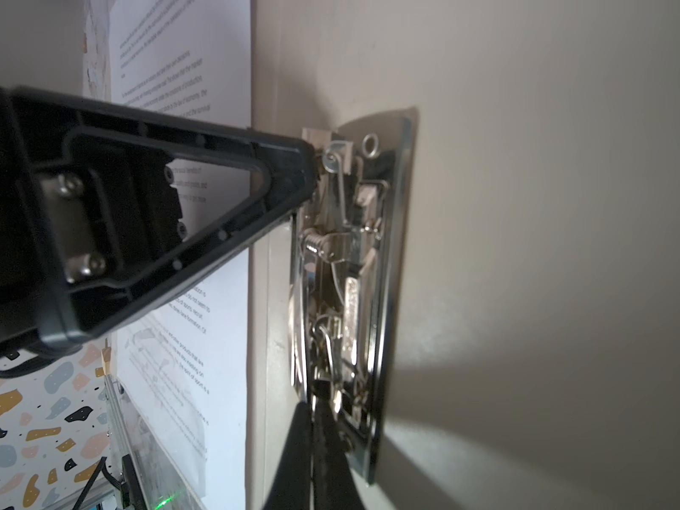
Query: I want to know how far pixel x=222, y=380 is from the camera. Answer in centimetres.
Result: Depth: 15.1 cm.
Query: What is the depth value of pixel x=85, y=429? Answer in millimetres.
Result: It's roughly 560 mm from the lens.
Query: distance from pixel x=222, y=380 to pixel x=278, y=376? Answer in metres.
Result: It comes to 0.054 m.
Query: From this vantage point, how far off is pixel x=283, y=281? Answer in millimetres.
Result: Its depth is about 108 mm.
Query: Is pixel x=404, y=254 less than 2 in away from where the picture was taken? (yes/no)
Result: No.
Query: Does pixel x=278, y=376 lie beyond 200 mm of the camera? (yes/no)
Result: No.
